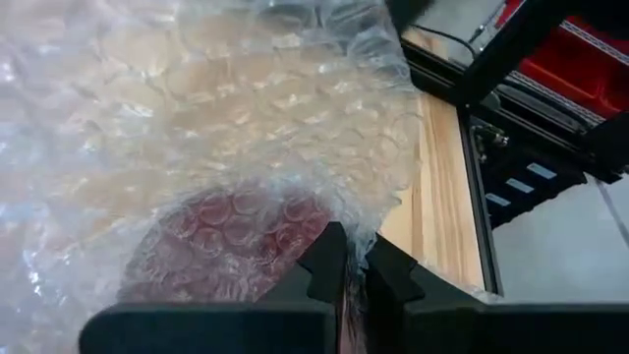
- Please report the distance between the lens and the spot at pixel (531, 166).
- 50.0 cm
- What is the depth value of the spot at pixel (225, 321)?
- 3.4 cm
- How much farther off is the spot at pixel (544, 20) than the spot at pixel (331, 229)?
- 26.3 cm
